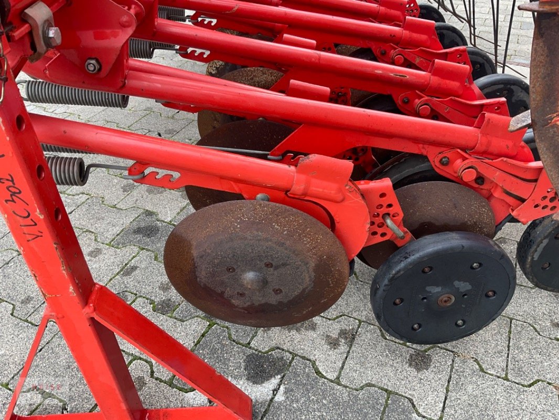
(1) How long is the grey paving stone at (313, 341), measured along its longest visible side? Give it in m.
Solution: About 0.191 m.
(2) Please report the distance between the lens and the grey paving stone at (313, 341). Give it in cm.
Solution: Approximately 130.7 cm.
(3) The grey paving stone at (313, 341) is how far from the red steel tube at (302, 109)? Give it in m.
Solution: Straight line: 0.457 m.
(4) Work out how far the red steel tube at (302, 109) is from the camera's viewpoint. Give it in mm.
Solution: Estimated at 1184 mm.
